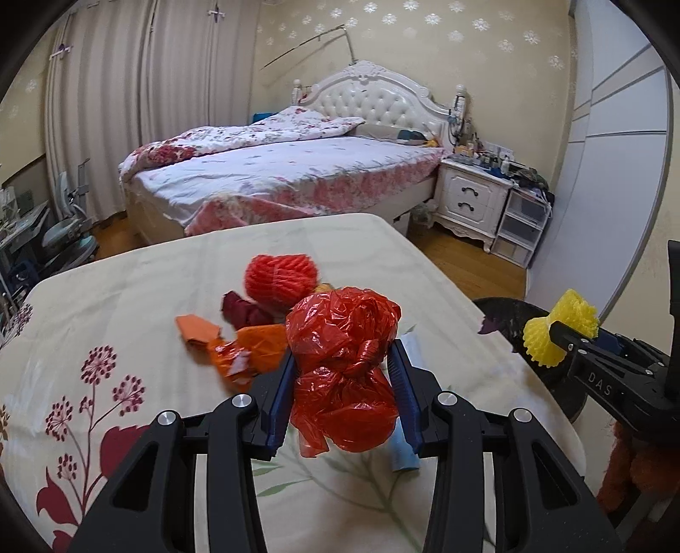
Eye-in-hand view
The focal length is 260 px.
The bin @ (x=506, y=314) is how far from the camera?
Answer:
41.3 cm.
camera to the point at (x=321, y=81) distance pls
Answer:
211.2 cm.
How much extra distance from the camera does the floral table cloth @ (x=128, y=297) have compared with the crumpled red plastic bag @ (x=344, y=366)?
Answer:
16.4 cm.
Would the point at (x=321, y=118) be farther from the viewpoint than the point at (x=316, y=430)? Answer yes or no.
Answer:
Yes.
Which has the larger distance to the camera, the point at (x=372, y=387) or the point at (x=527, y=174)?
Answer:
The point at (x=527, y=174).
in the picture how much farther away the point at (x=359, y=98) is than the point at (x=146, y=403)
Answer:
183.4 cm.
